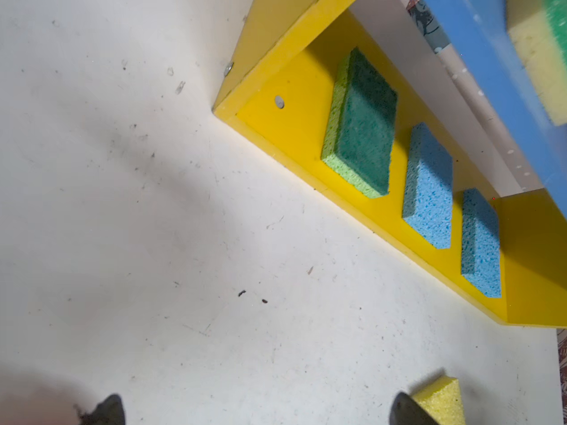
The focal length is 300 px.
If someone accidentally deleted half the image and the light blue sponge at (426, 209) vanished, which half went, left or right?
right

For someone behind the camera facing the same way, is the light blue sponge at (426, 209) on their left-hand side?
no

